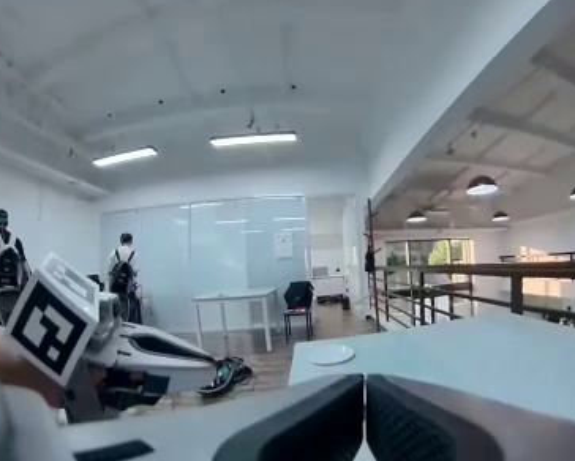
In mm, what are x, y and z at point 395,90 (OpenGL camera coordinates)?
(1155, 1689, -2418)

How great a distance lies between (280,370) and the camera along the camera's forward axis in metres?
2.272

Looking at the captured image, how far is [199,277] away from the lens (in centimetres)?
437.4

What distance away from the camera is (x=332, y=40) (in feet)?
8.368

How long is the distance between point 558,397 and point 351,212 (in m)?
4.255

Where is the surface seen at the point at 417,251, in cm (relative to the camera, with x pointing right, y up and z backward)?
(319.8, -49.9, -528.2)

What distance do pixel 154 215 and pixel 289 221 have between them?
2.677m

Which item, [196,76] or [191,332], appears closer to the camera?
[196,76]

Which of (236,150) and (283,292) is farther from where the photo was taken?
(236,150)

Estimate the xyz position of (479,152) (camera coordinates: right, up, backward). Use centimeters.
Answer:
(412.5, 192.3, -410.2)

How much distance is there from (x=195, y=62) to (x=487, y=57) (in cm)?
340.5

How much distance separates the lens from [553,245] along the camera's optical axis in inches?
130.70

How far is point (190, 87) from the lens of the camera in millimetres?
3474

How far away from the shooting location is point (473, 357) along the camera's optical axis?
477 millimetres

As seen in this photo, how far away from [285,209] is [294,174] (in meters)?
0.662

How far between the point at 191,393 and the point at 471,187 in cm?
446.1

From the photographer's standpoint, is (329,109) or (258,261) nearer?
(329,109)

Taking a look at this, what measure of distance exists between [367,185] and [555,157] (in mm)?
4998

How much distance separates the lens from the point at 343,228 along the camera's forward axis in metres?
4.631

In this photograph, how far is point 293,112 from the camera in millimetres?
3840

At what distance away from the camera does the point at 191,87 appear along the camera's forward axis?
3478mm
